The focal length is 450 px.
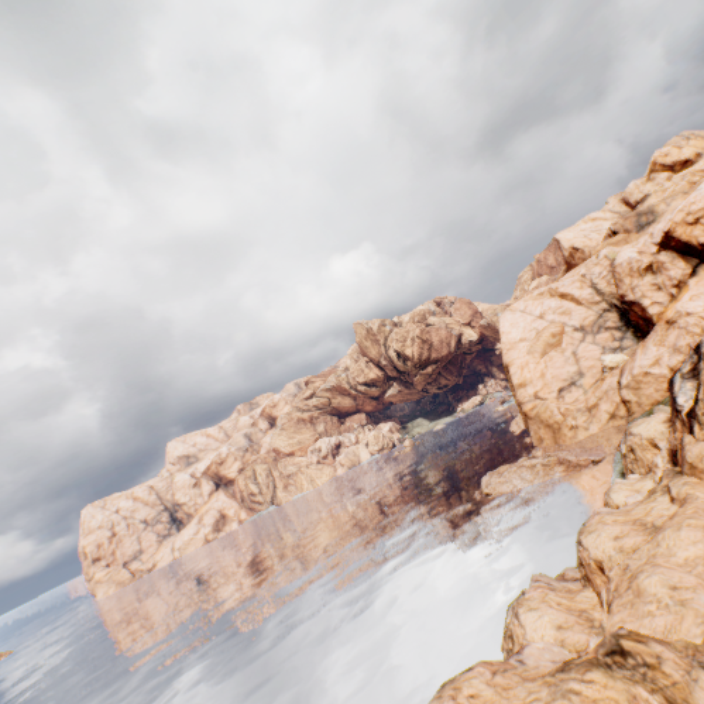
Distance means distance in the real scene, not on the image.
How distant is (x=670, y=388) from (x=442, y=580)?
68.9ft

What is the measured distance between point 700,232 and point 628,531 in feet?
147

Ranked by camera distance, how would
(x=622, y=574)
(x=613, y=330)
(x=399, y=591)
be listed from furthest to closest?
(x=613, y=330) → (x=399, y=591) → (x=622, y=574)

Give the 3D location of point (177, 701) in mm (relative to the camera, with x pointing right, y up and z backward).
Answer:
(-13385, -27233, -36764)

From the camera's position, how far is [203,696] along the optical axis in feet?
116

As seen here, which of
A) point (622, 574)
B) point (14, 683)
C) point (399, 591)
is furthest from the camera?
point (14, 683)

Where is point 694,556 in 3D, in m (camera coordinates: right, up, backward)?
(12.77, -7.62, -15.77)

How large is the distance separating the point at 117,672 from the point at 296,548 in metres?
25.9

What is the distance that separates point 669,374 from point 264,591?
5229 centimetres

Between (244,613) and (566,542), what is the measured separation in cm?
3751

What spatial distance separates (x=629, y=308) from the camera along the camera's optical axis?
56097 mm

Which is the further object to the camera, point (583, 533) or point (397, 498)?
point (397, 498)

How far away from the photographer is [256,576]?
66.3m

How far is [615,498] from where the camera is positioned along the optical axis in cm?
2735

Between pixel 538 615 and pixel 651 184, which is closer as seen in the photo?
pixel 538 615

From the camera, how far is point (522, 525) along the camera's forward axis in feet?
118

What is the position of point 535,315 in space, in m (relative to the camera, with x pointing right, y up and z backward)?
(28.22, 5.55, -66.68)

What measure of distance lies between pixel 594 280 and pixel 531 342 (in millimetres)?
12449

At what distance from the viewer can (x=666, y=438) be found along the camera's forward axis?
27611 mm

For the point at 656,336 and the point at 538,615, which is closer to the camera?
the point at 538,615

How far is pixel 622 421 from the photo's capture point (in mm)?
49496

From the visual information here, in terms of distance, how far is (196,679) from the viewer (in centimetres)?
3931

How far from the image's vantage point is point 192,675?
4074 centimetres
